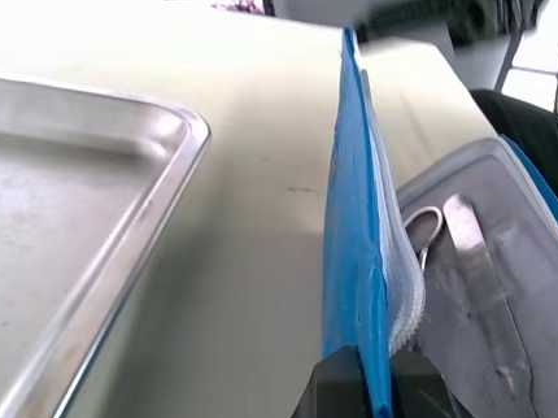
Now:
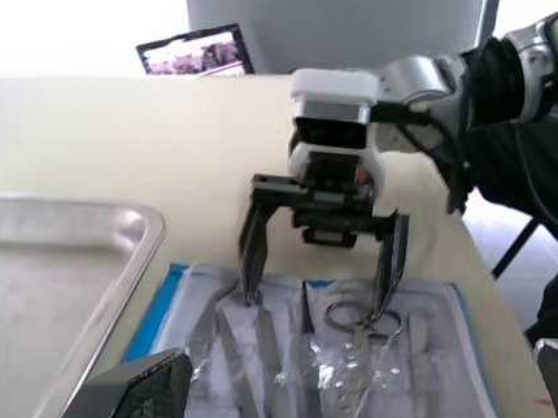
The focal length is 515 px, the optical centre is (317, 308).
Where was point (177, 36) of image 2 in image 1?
out of view
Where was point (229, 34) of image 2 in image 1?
out of view
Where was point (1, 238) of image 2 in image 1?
out of view
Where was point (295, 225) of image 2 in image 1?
hidden
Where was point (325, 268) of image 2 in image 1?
hidden
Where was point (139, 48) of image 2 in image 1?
out of view
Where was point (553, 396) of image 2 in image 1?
on the gripper
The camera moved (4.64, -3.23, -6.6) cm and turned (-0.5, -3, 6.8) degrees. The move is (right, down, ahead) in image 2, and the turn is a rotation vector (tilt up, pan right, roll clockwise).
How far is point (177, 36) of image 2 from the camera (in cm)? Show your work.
Match in image 1: out of view, so can't triangulate
Estimated depth ≈ 96.3 cm
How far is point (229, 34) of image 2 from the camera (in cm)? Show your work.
Match in image 1: out of view, so can't triangulate
Estimated depth ≈ 101.3 cm
